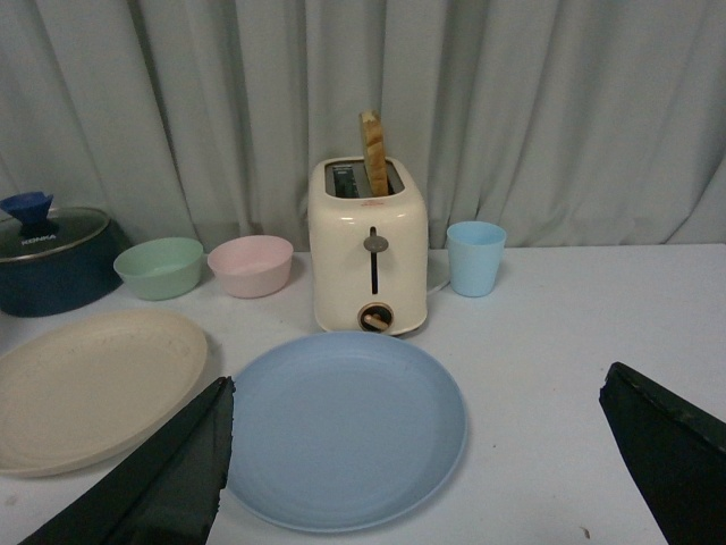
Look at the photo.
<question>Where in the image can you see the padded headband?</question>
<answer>No padded headband visible.</answer>
<question>Find a blue plate. Give the pixel, then the depth in cm.</question>
<answer>x=346, y=426, 41 cm</answer>
